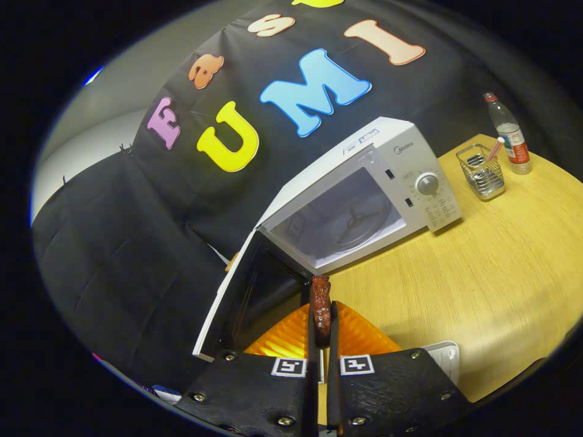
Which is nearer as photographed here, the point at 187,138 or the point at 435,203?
the point at 435,203

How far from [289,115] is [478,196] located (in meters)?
0.690

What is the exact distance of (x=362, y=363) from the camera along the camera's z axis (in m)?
0.056

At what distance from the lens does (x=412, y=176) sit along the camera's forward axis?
0.277m

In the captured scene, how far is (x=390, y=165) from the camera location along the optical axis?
10.87 inches

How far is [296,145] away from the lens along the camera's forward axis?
0.732m

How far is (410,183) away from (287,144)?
1.865ft

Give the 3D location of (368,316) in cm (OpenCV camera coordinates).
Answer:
(14.0, 21.4, 31.3)

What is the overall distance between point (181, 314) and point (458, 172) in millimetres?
1254

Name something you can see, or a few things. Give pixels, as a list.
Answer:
- pale grey room wall (110, 115)

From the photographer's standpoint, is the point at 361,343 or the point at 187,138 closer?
the point at 361,343

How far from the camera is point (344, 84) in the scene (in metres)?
0.519

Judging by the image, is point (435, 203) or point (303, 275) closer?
point (435, 203)

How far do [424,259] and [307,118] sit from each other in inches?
25.75

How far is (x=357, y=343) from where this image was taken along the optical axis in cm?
7.7

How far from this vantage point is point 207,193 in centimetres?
95.8

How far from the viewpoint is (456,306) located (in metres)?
0.191

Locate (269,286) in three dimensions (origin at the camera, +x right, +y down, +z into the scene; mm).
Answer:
(-44, 142, 344)
